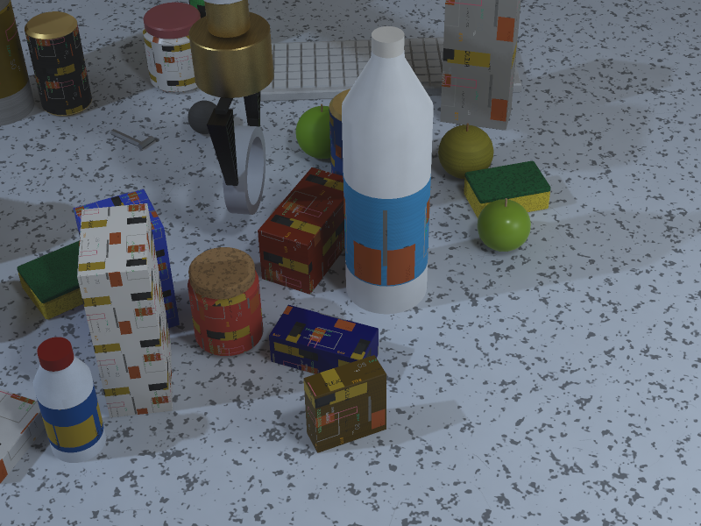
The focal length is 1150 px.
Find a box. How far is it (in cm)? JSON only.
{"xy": [345, 403], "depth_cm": 105.4}
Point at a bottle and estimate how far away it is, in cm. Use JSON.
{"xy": [67, 402], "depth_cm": 102.5}
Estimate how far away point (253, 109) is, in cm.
128.7
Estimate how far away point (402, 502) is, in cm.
103.8
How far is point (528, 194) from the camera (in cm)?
132.8
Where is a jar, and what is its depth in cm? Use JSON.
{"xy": [170, 46], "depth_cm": 149.8}
